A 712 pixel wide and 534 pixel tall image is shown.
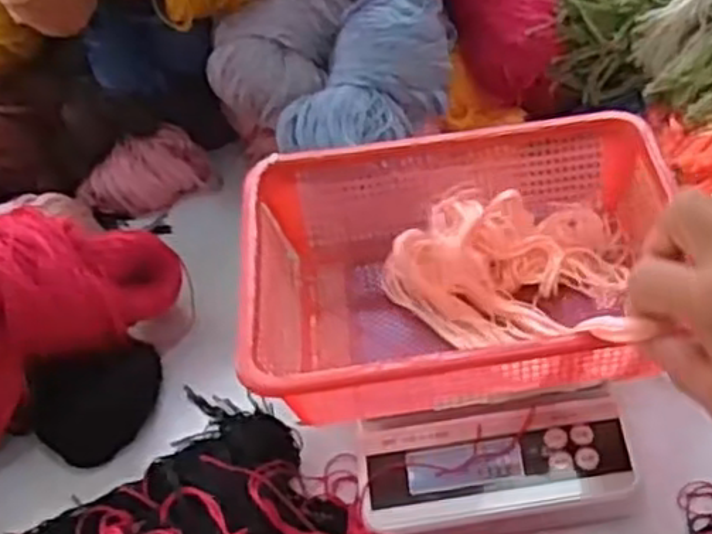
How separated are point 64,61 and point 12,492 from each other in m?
0.36

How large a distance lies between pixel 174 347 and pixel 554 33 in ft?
1.15

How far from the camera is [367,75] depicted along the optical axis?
0.63 metres

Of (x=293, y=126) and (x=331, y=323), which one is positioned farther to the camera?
(x=293, y=126)

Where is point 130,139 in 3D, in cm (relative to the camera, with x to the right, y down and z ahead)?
(-16.8, -9.4, 72.8)

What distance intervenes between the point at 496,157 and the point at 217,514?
0.989 ft

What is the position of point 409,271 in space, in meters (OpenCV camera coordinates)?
(0.034, 0.004, 0.538)

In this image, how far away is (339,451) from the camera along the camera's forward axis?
52.9cm

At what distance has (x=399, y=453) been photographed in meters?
0.49

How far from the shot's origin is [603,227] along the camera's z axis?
0.56 m

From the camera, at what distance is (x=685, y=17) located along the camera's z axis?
2.141ft

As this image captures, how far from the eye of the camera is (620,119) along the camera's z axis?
21.77 inches

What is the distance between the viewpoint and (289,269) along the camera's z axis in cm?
57.5

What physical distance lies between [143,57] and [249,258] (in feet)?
0.88

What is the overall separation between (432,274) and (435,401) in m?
0.09

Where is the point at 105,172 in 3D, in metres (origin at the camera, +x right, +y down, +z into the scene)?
(-0.184, -0.068, 0.716)

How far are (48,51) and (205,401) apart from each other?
0.34 m

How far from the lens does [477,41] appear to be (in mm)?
691

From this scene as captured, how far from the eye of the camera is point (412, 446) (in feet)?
1.61
